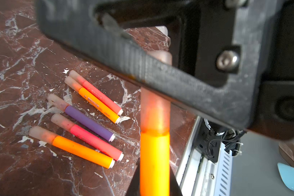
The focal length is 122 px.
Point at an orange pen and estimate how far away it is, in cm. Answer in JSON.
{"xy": [154, 160], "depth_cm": 5.8}
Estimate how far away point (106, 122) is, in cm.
24.5
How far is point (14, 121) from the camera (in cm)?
19.1
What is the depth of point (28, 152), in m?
0.180
